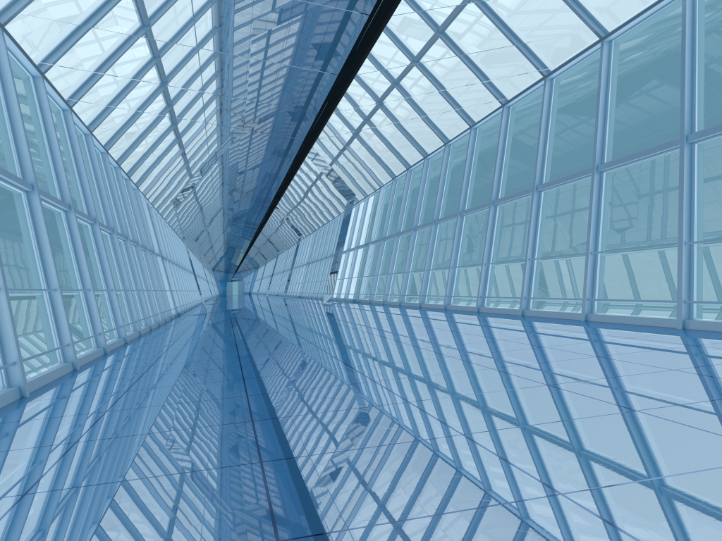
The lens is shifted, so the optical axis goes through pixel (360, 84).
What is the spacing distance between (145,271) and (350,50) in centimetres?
1233

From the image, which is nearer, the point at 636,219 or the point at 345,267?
the point at 345,267

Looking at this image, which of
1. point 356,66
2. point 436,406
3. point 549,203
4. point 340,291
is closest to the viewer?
point 436,406

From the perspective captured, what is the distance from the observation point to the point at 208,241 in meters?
40.8

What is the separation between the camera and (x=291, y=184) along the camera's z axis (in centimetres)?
1726

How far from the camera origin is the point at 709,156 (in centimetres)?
4501

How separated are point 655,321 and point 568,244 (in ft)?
102

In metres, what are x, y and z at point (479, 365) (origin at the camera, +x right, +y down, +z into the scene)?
(1.04, 2.47, 5.25)

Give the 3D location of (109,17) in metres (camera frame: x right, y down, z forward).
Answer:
(-3.17, -0.84, 7.53)

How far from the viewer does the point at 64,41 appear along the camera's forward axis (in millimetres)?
8526

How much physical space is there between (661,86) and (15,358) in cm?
4894

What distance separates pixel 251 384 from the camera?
16.8ft

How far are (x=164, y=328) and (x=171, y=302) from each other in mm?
7895

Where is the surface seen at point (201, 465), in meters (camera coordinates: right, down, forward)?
(-0.75, 1.80, 2.81)

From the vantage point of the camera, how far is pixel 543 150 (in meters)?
11.7

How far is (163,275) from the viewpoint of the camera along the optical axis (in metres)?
22.3

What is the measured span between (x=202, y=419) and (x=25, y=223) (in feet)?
69.5

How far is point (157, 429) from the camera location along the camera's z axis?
3655 millimetres

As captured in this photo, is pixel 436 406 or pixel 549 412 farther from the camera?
pixel 436 406

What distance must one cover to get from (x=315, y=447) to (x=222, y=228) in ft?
97.5

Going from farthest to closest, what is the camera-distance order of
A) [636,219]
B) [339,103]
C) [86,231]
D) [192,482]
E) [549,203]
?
1. [636,219]
2. [549,203]
3. [86,231]
4. [339,103]
5. [192,482]

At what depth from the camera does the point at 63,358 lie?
715cm

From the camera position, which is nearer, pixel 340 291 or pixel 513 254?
pixel 340 291
